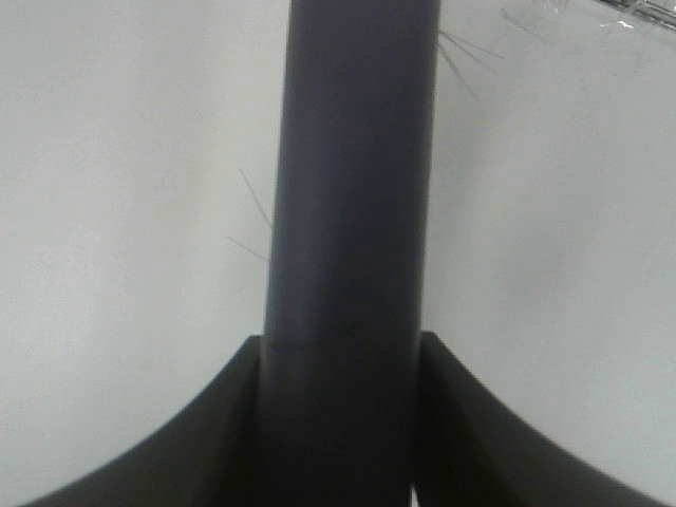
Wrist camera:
Quick one: depth of the spot at x=143, y=212, in cm? Tell me briefly. Answer: Depth: 24.9 centimetres.
please estimate depth for the spot at x=622, y=93
(Unit: cm) Tell me briefly. Answer: I'd say 27.6 centimetres.
Estimate depth: the spot at x=213, y=308. (Unit: cm) Tell me briefly. Answer: It's about 26.1 centimetres away.
For the log: distance between the spot at x=557, y=188 and the spot at x=622, y=93, in cm? Tell me briefly. Answer: Straight line: 5.9 centimetres.
Measure how far the spot at x=447, y=181 and the spot at x=213, y=308 are from each other. (Unit: cm) Tell me briefly. Answer: The distance is about 13.3 centimetres.
what's the real distance the spot at x=143, y=212 to the spot at x=57, y=473
(Unit: cm) Tell me briefly. Answer: It comes to 13.6 centimetres.
Could you estimate how far the spot at x=447, y=455 is from the camera, in cm? Tell me briefly. Answer: It's 8.8 centimetres away.
Tell me the distance from the viewpoint to the spot at x=447, y=181. (Unit: cm) Tell me briefly. Answer: I'd say 26.9 centimetres.
